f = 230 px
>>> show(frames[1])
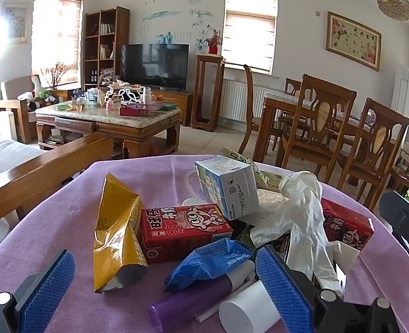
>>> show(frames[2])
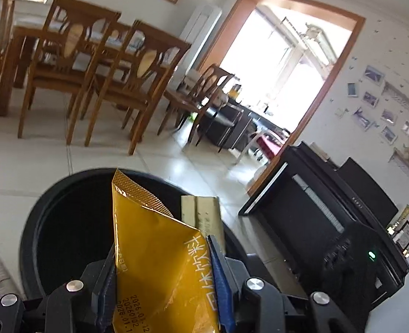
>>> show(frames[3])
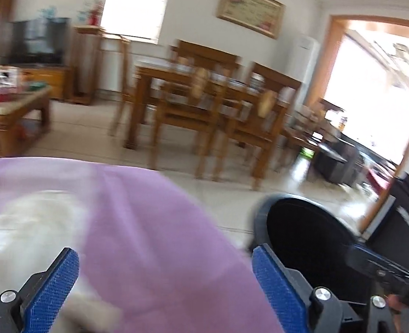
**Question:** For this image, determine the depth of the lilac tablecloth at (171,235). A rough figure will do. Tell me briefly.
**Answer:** Its depth is about 27 cm.

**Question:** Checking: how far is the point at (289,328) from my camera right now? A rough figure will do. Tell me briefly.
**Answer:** Somewhere near 7 cm.

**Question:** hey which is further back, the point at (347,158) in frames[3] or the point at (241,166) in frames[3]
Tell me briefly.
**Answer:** The point at (347,158) in frames[3].

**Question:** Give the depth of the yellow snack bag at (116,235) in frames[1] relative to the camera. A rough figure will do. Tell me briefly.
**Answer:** Looks like 19 cm.

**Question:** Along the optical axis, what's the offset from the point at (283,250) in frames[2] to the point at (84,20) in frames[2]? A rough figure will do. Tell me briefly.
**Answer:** -93 cm, approximately.

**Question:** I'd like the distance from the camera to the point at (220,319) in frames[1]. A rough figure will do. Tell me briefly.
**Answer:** Maybe 16 cm.

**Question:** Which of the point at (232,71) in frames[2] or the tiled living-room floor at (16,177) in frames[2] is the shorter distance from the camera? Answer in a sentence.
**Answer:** The closer one is the tiled living-room floor at (16,177) in frames[2].

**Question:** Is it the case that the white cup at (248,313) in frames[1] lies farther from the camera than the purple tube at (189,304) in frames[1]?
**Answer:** no

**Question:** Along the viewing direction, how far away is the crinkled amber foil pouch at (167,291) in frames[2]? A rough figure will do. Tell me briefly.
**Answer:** Roughly 9 cm.

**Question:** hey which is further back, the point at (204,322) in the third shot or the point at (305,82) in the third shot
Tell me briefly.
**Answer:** The point at (305,82) in the third shot is farther.

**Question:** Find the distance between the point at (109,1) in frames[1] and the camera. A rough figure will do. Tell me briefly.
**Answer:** About 346 cm.

